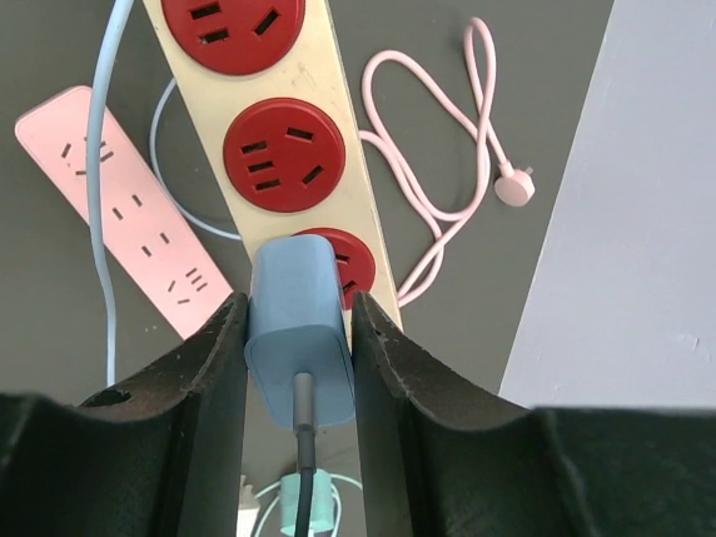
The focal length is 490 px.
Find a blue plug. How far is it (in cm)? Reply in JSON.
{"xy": [297, 333], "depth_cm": 12.4}
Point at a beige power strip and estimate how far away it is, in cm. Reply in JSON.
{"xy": [308, 74], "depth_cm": 13.7}
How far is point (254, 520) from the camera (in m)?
0.394
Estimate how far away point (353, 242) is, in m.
0.167
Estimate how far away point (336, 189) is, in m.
0.158
